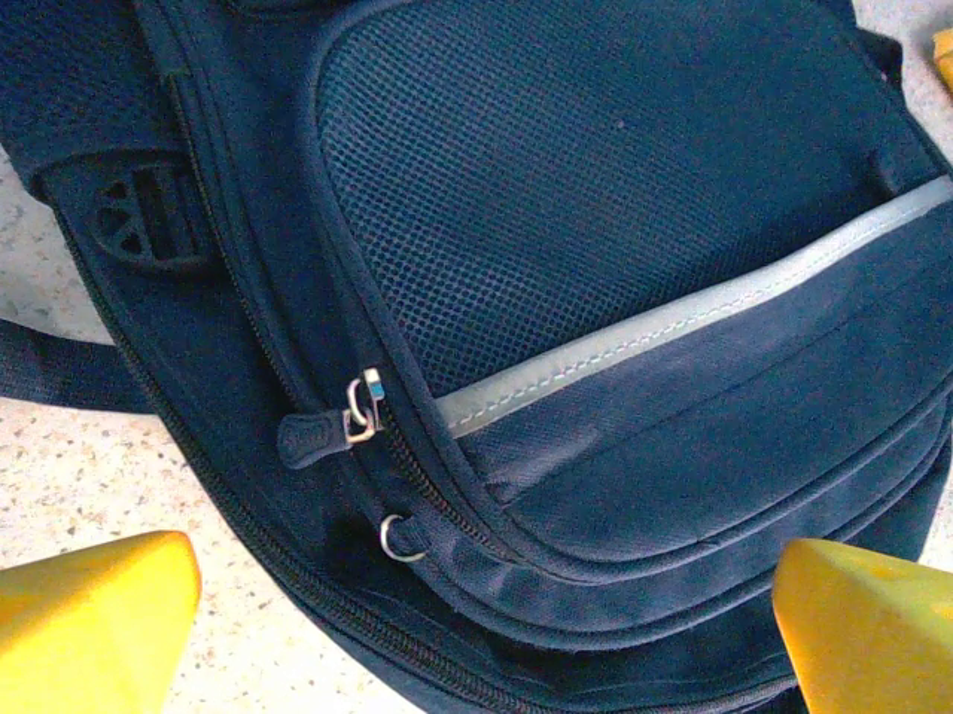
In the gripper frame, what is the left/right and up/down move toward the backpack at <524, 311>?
0.9 centimetres right and 1.8 centimetres up, then it's aligned.

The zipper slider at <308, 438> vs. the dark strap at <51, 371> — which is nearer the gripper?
Looks like the zipper slider.

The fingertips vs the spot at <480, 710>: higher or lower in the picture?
The fingertips are higher in the picture.

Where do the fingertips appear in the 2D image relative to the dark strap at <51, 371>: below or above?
The fingertips appear below the dark strap at <51, 371> in the 2D image.

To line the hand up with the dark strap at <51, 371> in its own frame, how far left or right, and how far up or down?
The sideways and vertical offset from the gripper's axis to the dark strap at <51, 371> is 15.4 centimetres left and 2.4 centimetres down.

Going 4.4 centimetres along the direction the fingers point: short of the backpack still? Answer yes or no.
Yes.

